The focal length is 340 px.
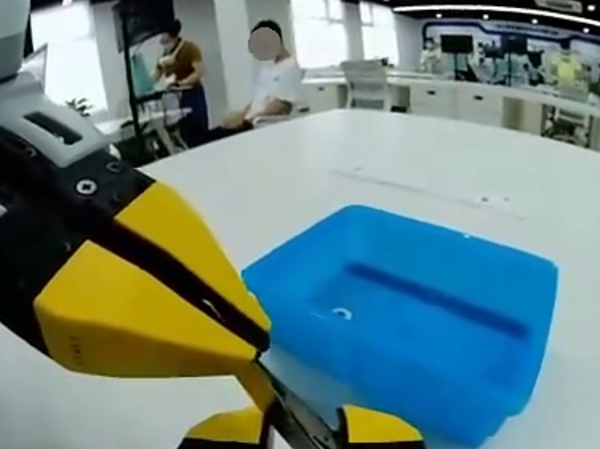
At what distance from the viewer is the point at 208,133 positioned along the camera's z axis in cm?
236.9

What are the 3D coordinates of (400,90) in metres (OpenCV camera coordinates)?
(0.853, -1.154, 2.640)

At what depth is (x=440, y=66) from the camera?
4174 millimetres

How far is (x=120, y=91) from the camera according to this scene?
3.678m

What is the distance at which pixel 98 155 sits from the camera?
83 mm

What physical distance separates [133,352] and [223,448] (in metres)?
0.035

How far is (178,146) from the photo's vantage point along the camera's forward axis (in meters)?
2.306

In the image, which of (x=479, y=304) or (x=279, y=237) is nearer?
(x=479, y=304)

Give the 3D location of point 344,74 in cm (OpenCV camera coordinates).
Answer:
(38.9, -132.6, 275.2)

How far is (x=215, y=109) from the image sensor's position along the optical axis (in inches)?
169.02

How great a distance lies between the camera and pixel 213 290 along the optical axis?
0.075 metres

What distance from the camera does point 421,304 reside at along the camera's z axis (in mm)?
234

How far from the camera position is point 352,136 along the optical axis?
0.730 metres

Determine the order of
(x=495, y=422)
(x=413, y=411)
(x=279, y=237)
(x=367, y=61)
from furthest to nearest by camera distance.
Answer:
(x=367, y=61) > (x=279, y=237) > (x=413, y=411) > (x=495, y=422)

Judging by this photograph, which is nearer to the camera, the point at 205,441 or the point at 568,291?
the point at 205,441

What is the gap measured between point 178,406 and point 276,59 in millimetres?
2169

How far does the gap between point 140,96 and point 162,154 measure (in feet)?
1.828

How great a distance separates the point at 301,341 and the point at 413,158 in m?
0.450

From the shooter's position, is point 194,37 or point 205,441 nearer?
point 205,441

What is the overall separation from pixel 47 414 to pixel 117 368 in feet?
0.638

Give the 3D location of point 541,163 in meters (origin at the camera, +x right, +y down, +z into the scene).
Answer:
(0.455, -0.121, 0.514)

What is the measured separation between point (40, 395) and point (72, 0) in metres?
4.884

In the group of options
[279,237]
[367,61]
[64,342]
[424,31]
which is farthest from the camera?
[424,31]
